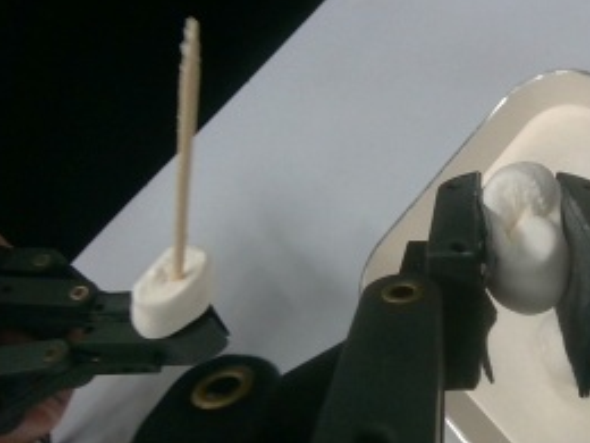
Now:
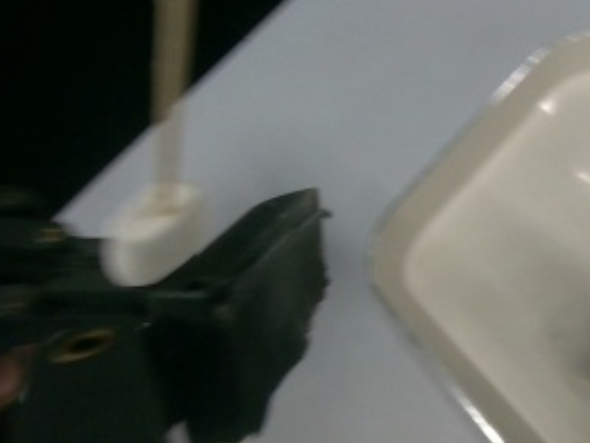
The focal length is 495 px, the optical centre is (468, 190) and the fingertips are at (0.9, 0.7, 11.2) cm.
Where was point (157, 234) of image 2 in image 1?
[172, 297]
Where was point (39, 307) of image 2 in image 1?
[75, 358]
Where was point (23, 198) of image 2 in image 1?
[50, 259]
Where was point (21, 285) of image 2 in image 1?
[57, 339]
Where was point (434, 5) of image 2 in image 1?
[422, 45]
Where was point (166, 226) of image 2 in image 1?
[179, 289]
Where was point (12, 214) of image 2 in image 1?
[43, 275]
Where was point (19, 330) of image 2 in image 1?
[59, 378]
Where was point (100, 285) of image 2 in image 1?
[127, 337]
